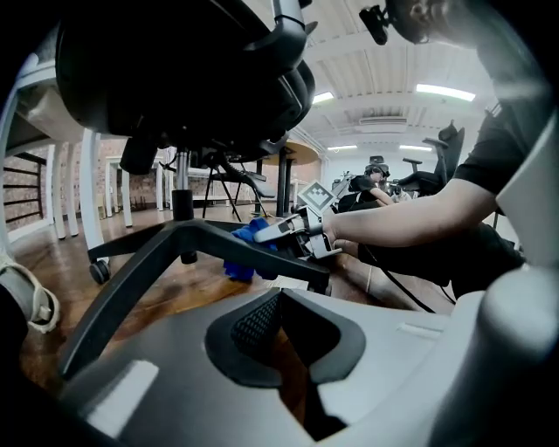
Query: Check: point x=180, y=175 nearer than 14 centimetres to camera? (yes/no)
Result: no
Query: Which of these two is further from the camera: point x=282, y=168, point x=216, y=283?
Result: point x=282, y=168
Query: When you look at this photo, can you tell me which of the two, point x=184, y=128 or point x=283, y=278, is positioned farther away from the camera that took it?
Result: point x=283, y=278
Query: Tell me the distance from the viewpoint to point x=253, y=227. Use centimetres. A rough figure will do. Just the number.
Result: 28
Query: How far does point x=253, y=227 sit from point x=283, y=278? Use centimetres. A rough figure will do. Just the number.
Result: 18
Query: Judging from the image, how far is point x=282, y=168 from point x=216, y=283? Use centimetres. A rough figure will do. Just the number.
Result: 129
